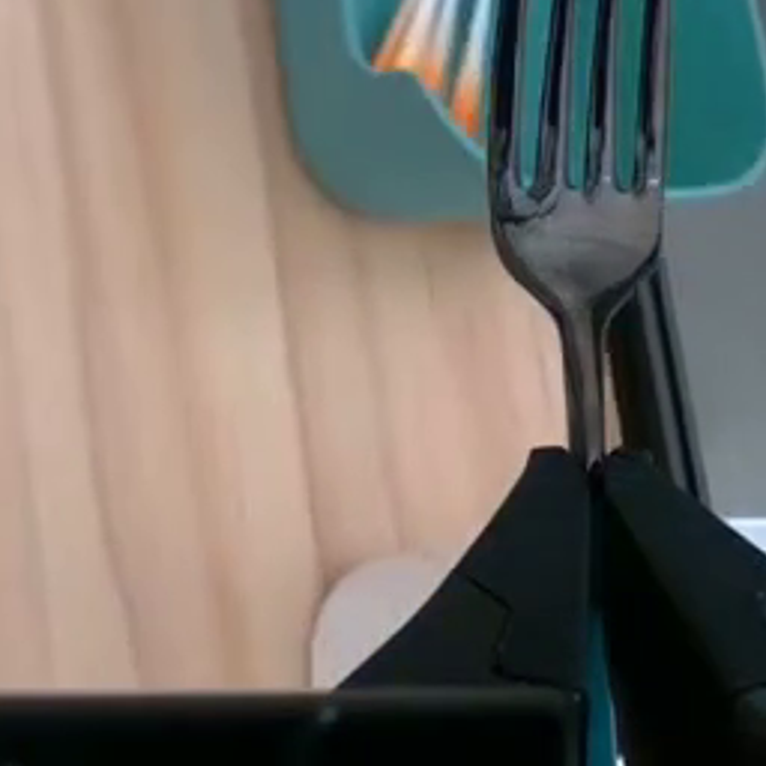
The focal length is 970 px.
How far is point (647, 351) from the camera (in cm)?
34.8
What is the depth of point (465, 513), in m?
0.30
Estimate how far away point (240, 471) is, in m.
0.25
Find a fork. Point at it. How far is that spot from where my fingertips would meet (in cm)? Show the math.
Where the fingertips would meet: at (605, 488), depth ≈ 10.9 cm
Fork: at (578, 225), depth ≈ 11.3 cm
Ahead = object depth − fingertip depth = 11.3 − 10.9 = 0.4 cm
Right of the fingertips ≈ -0.3 cm
Down from the fingertips ≈ -3.0 cm
Straight-line distance = √(ahead² + right² + down²) = √(0.4² + (-0.3)² + (-3.0)²) = 3.0 cm
